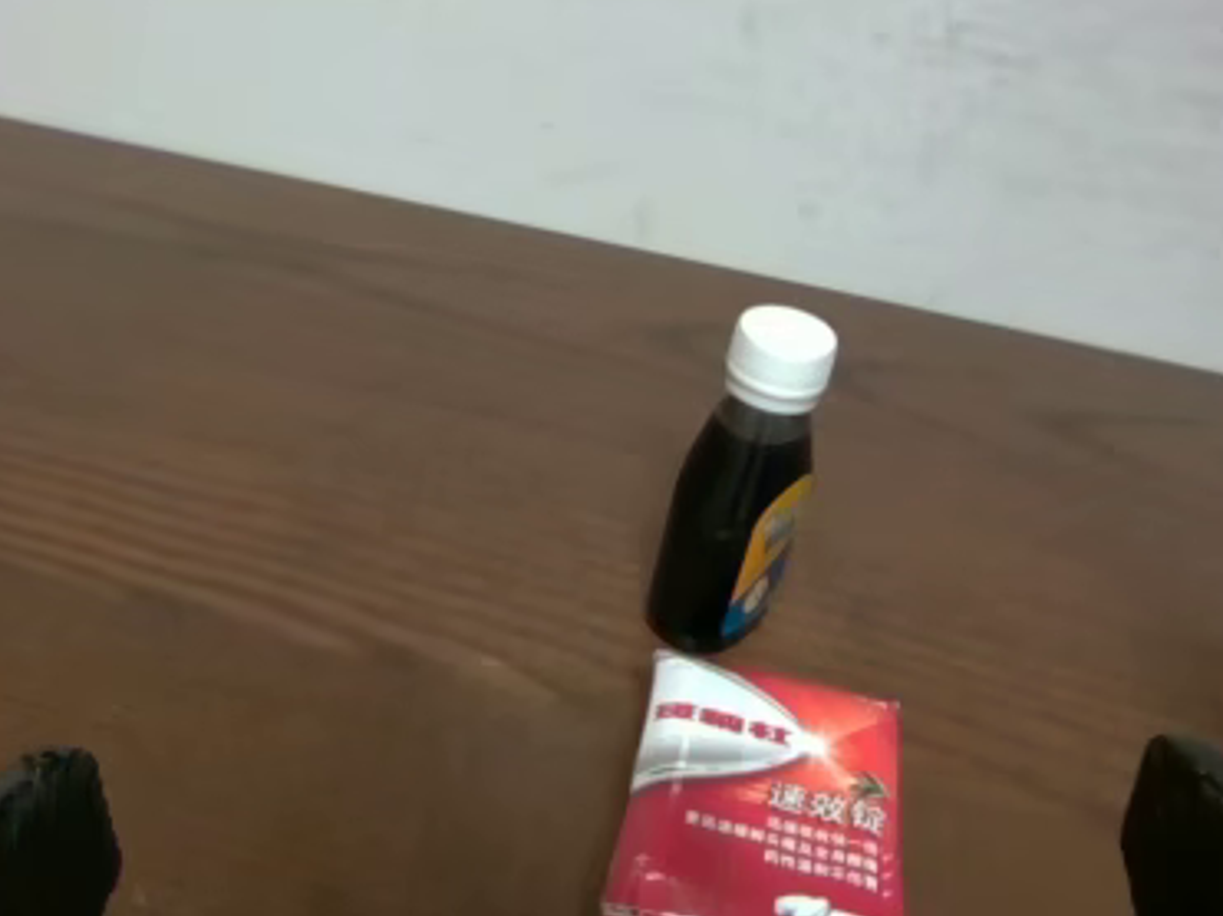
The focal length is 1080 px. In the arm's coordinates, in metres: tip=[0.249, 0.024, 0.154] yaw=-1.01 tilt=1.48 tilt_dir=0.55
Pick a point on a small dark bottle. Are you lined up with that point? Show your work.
Small dark bottle: at (736, 495)
Spot straight below the gripper: below the image
Offset right in the image ≈ 0.060 m
Offset up in the image ≈ 0.199 m
Image right, in the arm's axes = (cos(yaw), sin(yaw)) = (cos(-1.01), sin(-1.01)) = (0.532, -0.847)
Image up, in the arm's axes = (-sin(yaw), cos(yaw)) = (0.847, 0.532)
Move = offset right * image right + offset up * image up = 0.060 * (0.532, -0.847) + 0.199 * (0.847, 0.532) = (0.200, 0.055) m
New position = tip + move = (0.249, 0.024) + (0.200, 0.055) = (0.449, 0.079) m
Length of the move = sqrt(0.200^2 + 0.055^2) = 0.207 m
Lined up (within 0.02 m)? 0.207 >= 0.02, so no
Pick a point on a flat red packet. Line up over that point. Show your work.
Flat red packet: at (759, 831)
Spot straight below the gripper: below the image
Offset right in the image ≈ 0.062 m
Offset up in the image ≈ 0.100 m
Image right, in the arm's axes = (cos(yaw), sin(yaw)) = (cos(-1.01), sin(-1.01)) = (0.532, -0.847)
Image up, in the arm's axes = (-sin(yaw), cos(yaw)) = (0.847, 0.532)
Move = offset right * image right + offset up * image up = 0.062 * (0.532, -0.847) + 0.100 * (0.847, 0.532) = (0.118, 0.001) m
New position = tip + move = (0.249, 0.024) + (0.118, 0.001) = (0.367, 0.025) m
Length of the move = sqrt(0.118^2 + 0.001^2) = 0.118 m
Lined up to begin with (within 0.02 m)? 0.118 >= 0.02, so no
